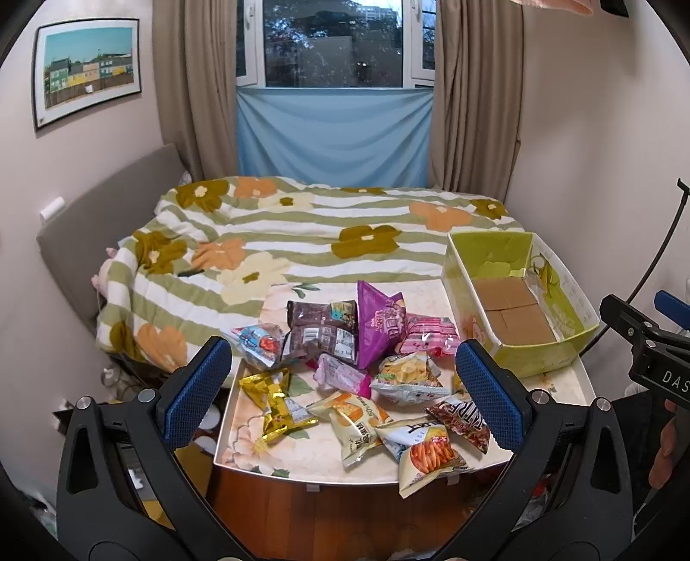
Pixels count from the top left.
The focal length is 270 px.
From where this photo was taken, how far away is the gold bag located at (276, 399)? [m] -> Approx. 0.340 m
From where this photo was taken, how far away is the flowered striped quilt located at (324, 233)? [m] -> Approx. 1.104 m
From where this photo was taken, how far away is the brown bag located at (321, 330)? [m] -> Approx. 0.395 m
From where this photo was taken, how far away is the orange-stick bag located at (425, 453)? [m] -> Approx. 0.245 m
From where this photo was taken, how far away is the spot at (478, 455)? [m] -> Approx. 0.283 m
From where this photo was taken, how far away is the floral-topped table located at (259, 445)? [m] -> Approx. 0.321 m
